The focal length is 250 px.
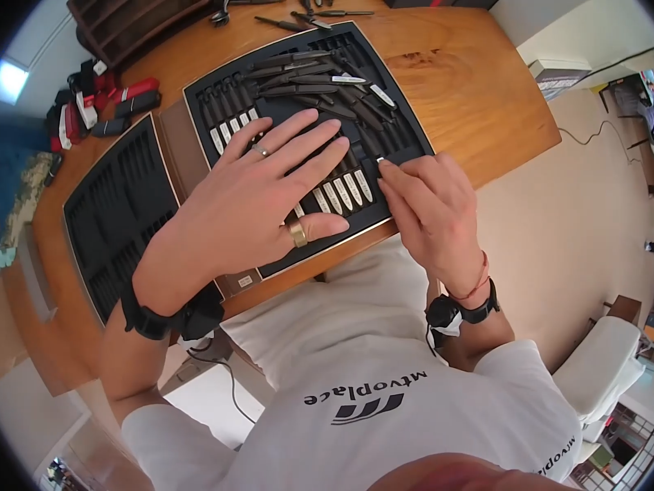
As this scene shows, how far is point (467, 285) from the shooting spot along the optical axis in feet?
0.752

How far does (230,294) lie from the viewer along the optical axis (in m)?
0.261

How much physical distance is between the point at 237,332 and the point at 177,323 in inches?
12.09

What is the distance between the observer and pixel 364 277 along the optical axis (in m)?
0.448

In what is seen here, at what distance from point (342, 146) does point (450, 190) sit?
105 mm

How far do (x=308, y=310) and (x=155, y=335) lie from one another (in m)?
0.292

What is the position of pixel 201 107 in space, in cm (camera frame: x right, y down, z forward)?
(-14.1, -15.2, 22.1)

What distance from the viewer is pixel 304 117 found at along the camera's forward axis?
0.211 metres

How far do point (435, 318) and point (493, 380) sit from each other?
0.358ft

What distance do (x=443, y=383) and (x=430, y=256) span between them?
5.89 inches

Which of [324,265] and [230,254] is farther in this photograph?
[324,265]

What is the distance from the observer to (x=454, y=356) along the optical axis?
1.283 feet

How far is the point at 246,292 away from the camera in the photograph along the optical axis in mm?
263

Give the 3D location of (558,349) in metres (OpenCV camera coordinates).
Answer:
(1.608, 0.740, 1.063)

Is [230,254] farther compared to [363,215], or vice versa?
[363,215]

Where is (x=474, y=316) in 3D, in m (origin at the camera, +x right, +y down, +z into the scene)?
(0.186, 0.091, 0.270)

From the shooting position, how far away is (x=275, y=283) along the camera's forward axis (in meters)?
0.263

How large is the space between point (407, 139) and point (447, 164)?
2.59 inches

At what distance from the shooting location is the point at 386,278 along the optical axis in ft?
1.455

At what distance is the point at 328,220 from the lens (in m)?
0.206
